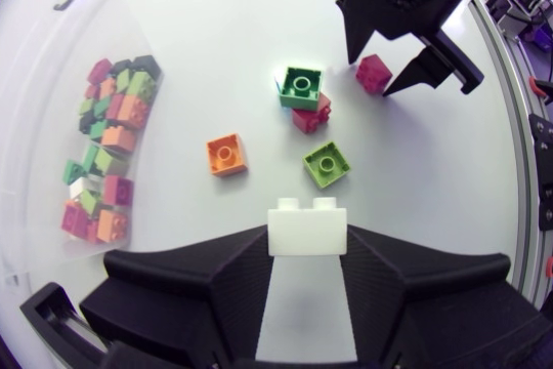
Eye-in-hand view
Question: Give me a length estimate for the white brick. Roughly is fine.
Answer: 3 centimetres.

